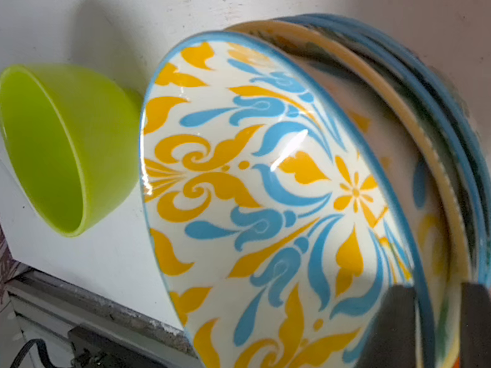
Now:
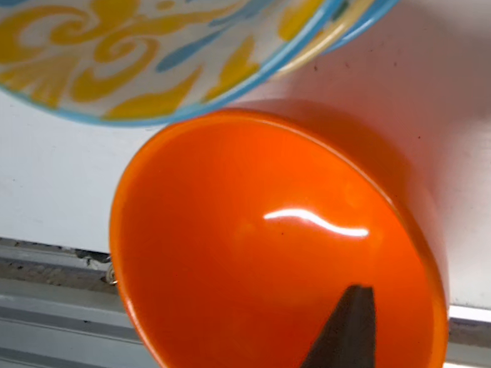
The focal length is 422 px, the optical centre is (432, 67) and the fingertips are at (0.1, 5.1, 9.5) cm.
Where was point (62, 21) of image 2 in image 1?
[266, 353]
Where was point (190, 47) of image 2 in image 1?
out of view
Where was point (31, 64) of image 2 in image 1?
out of view
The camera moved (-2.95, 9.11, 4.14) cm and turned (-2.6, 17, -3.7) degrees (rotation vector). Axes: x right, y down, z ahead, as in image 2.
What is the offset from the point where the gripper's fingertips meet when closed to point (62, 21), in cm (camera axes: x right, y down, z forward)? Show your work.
Match in image 1: (266, 353)
Lens distortion: small, but non-square pixels can throw off triangulation
Depth: about 8.6 cm
Right of the camera = (x - centre x) * depth / focal length = (62 - 432) * 8.6 / 422 = -7.5 cm
Down from the camera = (y - centre y) * depth / focal length = (21 - 67) * 8.6 / 422 = -0.9 cm
From the fingertips = (right, down, depth) - fingertips = (-7.5, -0.9, 8.6) - (0.1, 5.1, 9.5) = (-7.6, -6.0, -0.9) cm
Between the fingers? no
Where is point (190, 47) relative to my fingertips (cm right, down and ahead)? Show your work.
Match in image 1: out of view, so can't triangulate
Depth: about 8.1 cm
Right of the camera = (x - centre x) * depth / focal length = (190 - 432) * 8.1 / 422 = -4.6 cm
Down from the camera = (y - centre y) * depth / focal length = (47 - 67) * 8.1 / 422 = -0.4 cm
From the fingertips = (right, down, depth) - fingertips = (-4.6, -0.4, 8.1) - (0.1, 5.1, 9.5) = (-4.7, -5.5, -1.4) cm
Between the fingers? no
